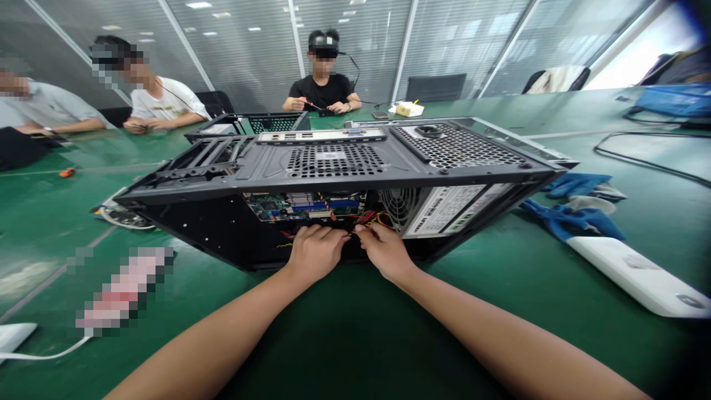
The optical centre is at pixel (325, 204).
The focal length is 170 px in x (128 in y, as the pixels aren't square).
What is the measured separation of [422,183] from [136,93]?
6.430 feet

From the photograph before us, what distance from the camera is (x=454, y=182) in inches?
5.40

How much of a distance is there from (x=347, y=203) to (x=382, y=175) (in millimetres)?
230

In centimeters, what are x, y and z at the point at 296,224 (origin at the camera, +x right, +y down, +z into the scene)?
(-7.0, 6.4, 41.9)

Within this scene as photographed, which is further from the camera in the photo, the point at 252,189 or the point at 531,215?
the point at 531,215

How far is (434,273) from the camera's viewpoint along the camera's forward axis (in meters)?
0.31

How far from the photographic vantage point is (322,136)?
223mm

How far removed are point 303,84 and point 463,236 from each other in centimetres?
158.0

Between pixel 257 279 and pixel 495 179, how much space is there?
0.38 metres

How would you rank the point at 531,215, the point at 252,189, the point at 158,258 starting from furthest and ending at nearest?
the point at 531,215 → the point at 158,258 → the point at 252,189

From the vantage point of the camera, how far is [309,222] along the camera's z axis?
0.41 meters

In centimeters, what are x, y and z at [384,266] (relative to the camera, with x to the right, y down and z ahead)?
(8.6, 12.1, 25.5)

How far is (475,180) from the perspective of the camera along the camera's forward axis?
13.7 centimetres

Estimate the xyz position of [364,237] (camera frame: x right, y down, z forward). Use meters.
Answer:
(0.064, 0.074, 0.289)

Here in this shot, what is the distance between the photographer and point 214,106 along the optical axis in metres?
1.67

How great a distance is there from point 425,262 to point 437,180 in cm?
25.5

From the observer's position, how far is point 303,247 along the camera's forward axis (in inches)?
10.97

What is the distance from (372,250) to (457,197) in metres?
0.15

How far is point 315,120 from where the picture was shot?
3.761 feet

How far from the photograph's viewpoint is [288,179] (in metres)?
0.14

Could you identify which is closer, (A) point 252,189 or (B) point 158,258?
(A) point 252,189

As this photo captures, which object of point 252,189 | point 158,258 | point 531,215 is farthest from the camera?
point 531,215
